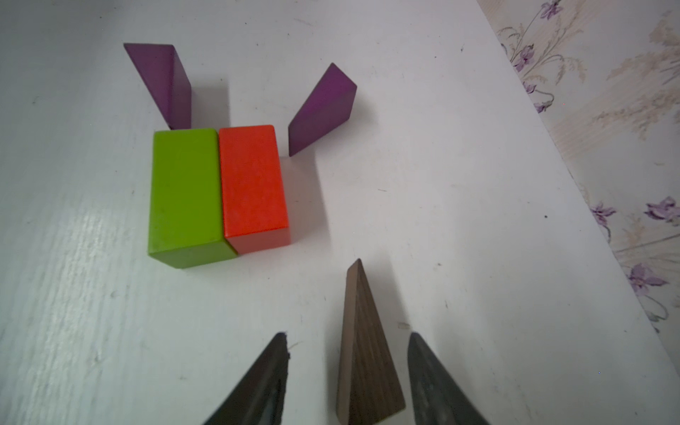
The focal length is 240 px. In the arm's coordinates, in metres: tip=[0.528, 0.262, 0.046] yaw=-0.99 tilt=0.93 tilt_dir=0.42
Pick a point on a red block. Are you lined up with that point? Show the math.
Red block: at (253, 199)
Going straight down, the gripper lands at: (329, 344)
Error right in the image ≈ -0.045 m
Error up in the image ≈ 0.058 m
Image right, in the arm's axes = (cos(yaw), sin(yaw)) = (cos(-0.99), sin(-0.99)) = (0.549, -0.836)
Image up, in the arm's axes = (-sin(yaw), cos(yaw)) = (0.836, 0.549)
Move = error right · image right + error up · image up = -0.045 · (0.549, -0.836) + 0.058 · (0.836, 0.549) = (0.024, 0.069) m
Target = tip + move = (0.528, 0.262) + (0.024, 0.069) = (0.552, 0.331) m
Length of the move = √(0.024² + 0.069²) = 0.073 m
Lined up (within 0.02 m)? 0.073 ≥ 0.02, so no
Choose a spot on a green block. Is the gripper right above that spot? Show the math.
Green block: at (187, 241)
Going straight down, the gripper lands at: (329, 344)
Error right in the image ≈ -0.070 m
Error up in the image ≈ 0.037 m
Image right, in the arm's axes = (cos(yaw), sin(yaw)) = (cos(-0.99), sin(-0.99)) = (0.549, -0.836)
Image up, in the arm's axes = (-sin(yaw), cos(yaw)) = (0.836, 0.549)
Move = error right · image right + error up · image up = -0.070 · (0.549, -0.836) + 0.037 · (0.836, 0.549) = (-0.007, 0.079) m
Target = tip + move = (0.528, 0.262) + (-0.007, 0.079) = (0.521, 0.341) m
Length of the move = √((-0.007)² + 0.079²) = 0.079 m
Lined up (within 0.02 m)? 0.079 ≥ 0.02, so no
